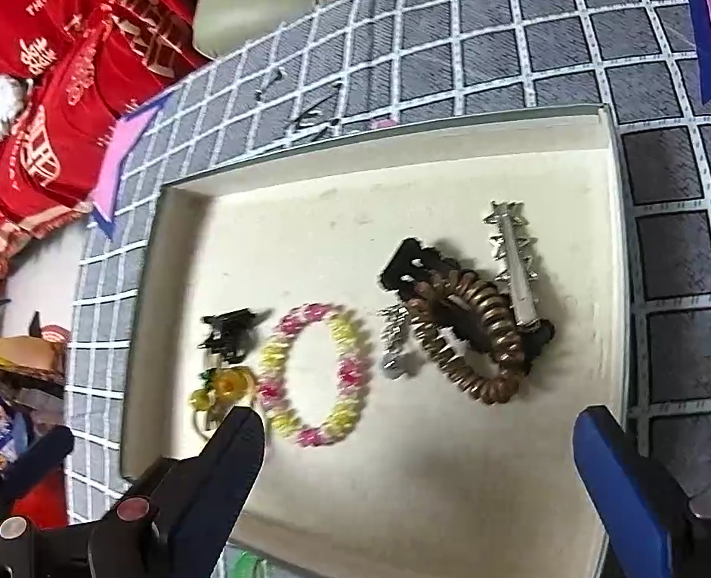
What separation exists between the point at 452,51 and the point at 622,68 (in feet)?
0.330

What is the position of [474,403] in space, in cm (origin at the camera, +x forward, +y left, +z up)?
(19.2, -5.1, -5.0)

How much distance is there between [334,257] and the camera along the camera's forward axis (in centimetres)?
25.0

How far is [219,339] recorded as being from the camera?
265 millimetres

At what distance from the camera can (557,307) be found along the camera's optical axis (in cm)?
18.3

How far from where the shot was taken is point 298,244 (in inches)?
10.52

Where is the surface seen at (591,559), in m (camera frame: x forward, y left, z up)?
(0.148, -0.093, -0.112)

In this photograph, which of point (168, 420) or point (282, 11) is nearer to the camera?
point (168, 420)

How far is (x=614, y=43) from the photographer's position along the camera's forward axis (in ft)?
0.630

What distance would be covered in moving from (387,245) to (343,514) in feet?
0.454

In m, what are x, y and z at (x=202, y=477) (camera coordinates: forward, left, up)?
(0.086, 0.032, -0.038)

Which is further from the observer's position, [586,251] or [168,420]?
[168,420]

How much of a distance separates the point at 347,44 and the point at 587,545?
32.7cm

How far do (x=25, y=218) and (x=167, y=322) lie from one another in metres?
1.640

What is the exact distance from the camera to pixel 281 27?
1.149 ft

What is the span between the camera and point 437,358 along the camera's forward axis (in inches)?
7.46

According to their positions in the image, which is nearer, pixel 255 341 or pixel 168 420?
pixel 255 341

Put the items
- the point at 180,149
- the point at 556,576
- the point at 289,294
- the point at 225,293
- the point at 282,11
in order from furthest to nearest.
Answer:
the point at 282,11, the point at 180,149, the point at 225,293, the point at 289,294, the point at 556,576

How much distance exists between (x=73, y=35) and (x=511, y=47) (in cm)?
168.9

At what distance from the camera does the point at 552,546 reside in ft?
0.523

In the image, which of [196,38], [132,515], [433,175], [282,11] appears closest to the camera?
[132,515]

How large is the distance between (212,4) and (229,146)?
0.413 m

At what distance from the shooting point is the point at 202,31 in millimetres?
593
